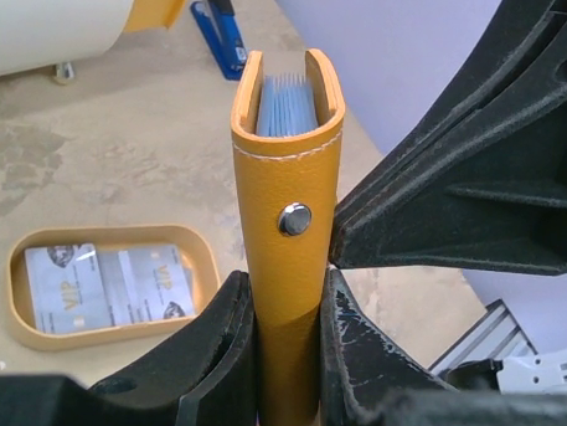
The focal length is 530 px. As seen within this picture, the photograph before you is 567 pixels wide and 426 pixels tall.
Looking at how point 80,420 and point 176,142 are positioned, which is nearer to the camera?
point 80,420

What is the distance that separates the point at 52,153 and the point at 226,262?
8.62 inches

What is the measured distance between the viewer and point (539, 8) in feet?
0.486

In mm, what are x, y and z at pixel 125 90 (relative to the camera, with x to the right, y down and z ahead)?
(-195, -153, 672)

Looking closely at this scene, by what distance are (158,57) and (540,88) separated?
2.178ft

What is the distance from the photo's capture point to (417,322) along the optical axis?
73.2 centimetres

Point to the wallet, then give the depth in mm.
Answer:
(288, 179), 94 mm

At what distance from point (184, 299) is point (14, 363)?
15.9 cm

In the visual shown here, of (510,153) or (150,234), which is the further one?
(150,234)

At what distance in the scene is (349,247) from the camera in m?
0.143

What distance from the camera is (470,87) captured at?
0.151 metres

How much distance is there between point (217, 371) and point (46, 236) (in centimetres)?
46.4

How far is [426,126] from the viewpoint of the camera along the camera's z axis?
0.150 m

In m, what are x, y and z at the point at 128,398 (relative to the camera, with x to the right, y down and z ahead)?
(-0.019, 0.022, 0.067)

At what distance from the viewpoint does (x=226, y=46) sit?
2.531ft

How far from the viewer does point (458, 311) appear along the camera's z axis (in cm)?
78.6

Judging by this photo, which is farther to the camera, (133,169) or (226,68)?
(226,68)

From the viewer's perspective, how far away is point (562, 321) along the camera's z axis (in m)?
0.777
